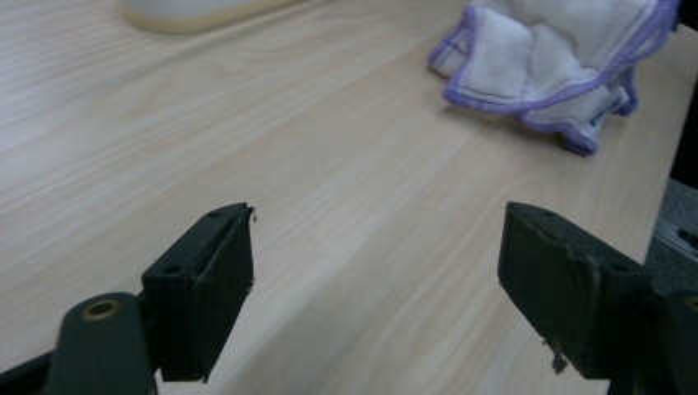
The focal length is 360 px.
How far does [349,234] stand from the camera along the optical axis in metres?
0.161

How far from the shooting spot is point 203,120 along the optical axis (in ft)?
0.615

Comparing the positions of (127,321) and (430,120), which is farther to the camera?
(430,120)

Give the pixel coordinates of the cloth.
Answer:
(555, 63)

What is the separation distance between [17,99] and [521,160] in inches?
10.66

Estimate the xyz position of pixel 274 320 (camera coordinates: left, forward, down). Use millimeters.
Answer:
(28, 133, 46)

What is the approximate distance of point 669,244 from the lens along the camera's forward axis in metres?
1.040

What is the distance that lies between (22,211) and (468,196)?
198 millimetres

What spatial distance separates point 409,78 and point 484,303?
160 mm

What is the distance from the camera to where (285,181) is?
173 mm

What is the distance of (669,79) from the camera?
1.064 ft

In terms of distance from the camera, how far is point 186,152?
173 millimetres

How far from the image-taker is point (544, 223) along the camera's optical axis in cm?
8.3

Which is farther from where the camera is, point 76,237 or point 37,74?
point 37,74

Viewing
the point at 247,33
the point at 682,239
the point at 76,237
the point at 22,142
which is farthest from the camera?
the point at 682,239

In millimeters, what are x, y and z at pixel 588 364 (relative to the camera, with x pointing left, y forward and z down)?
(-46, 68, 32)

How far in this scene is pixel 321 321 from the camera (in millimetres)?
135

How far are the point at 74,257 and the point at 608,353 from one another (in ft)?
0.543
